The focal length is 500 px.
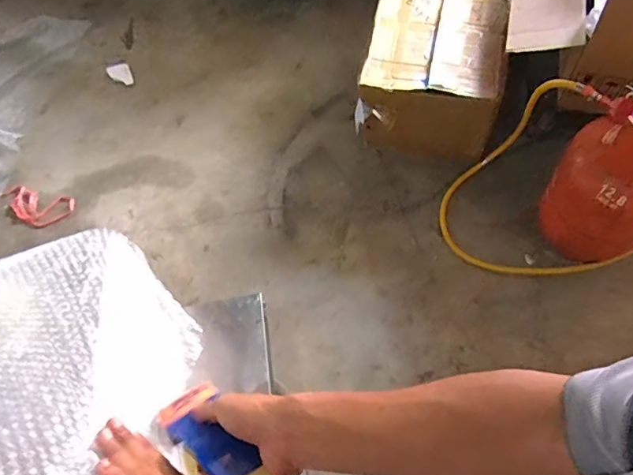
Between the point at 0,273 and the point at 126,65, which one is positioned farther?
the point at 126,65

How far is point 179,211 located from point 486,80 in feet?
3.445

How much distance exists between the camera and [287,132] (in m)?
1.819

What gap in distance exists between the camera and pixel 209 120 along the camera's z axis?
5.936ft

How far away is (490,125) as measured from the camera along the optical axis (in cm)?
146.7

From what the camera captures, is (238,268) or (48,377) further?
(238,268)

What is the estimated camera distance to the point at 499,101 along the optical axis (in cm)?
137.9

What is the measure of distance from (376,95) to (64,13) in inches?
58.56

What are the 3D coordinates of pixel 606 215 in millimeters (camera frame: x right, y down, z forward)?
(713, -56, 1169)

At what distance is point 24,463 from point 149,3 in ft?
6.531

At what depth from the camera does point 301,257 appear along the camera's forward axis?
1506 mm

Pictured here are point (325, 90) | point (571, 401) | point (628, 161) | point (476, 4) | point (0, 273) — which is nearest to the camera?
point (571, 401)

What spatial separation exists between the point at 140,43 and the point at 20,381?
1758 mm

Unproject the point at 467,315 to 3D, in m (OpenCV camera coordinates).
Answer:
(0.426, 0.218, 1.372)

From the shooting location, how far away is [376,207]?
1.540 m

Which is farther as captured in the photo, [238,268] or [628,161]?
[238,268]

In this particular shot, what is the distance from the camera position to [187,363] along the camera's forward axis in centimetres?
63.6

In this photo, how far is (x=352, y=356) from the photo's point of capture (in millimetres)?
1429

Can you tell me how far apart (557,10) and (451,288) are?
813mm

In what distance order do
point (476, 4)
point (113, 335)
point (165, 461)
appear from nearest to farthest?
point (165, 461) < point (113, 335) < point (476, 4)

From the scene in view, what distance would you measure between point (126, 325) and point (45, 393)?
11.5 cm

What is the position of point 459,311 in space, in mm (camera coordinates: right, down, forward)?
(403, 208, 1377)

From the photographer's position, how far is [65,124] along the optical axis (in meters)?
1.899
